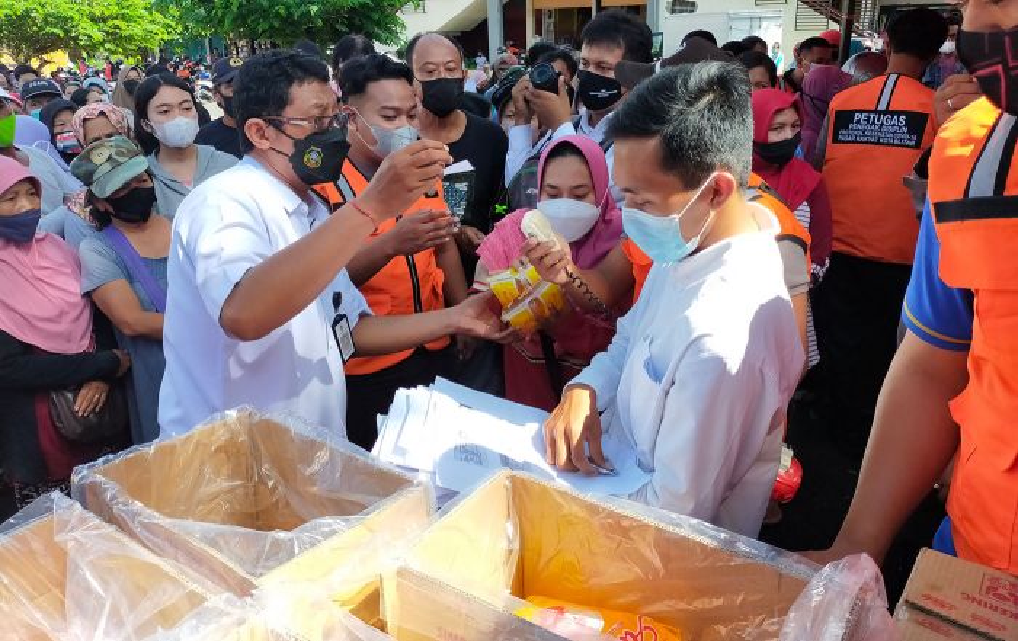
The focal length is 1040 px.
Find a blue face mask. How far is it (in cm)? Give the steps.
Location: (663, 231)
Opposite edges: (626, 234), (708, 223)
Span in pixels = sqrt((708 - 626)^2 + (234 - 223)^2) = 83 px
Real span ≈ 10.7 cm
Depth = focal length * real span / span in pixels = 1040 * 10.7 / 83 = 134.1 cm
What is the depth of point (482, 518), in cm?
109.5
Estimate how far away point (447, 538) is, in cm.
105.2
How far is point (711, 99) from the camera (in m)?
1.285
